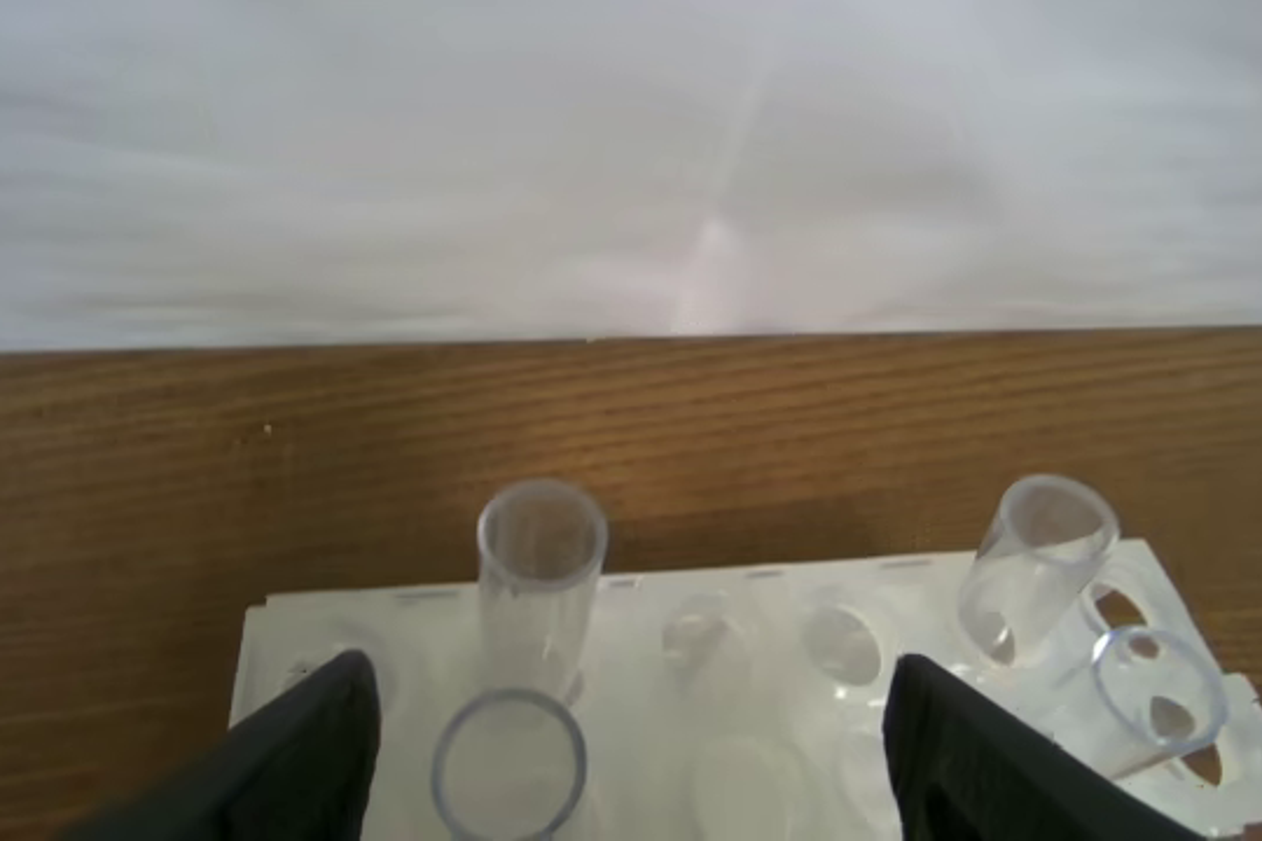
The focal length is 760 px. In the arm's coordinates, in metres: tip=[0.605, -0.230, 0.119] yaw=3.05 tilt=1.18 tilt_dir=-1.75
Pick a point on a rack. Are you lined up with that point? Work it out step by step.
Rack: pixel (641, 613)
Going straight down, the gripper lands at: (595, 772)
Error right in the image: about 0.006 m
Error up in the image: about 0.027 m
Image right, in the arm's axes = (cos(yaw), sin(yaw)) = (cos(3.05), sin(3.05)) = (-0.996, 0.091)
Image up, in the arm's axes = (-sin(yaw), cos(yaw)) = (-0.091, -0.996)
Move = error right * image right + error up * image up = 0.006 * (-0.996, 0.091) + 0.027 * (-0.091, -0.996) = (-0.008, -0.026) m
Target = tip + move = (0.605, -0.230) + (-0.008, -0.026) = (0.597, -0.256) m
Distance to move = sqrt((-0.008)^2 + (-0.026)^2) = 0.027 m
Lined up (within 0.02 m)? 0.027 >= 0.02, so no
